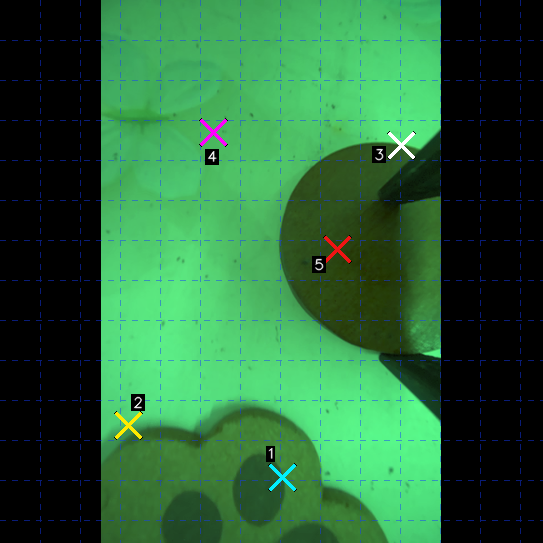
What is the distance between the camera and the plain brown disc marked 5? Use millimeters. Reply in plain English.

It's 89 millimetres away.

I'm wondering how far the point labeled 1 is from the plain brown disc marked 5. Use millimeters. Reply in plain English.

My estimate is 100 millimetres.

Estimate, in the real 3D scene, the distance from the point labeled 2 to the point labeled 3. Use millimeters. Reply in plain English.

They're about 181 millimetres apart.

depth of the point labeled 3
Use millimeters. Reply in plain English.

Somewhere near 100 millimetres.

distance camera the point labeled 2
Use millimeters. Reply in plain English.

Approximately 82 millimetres.

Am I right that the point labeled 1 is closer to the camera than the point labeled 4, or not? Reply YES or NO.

YES

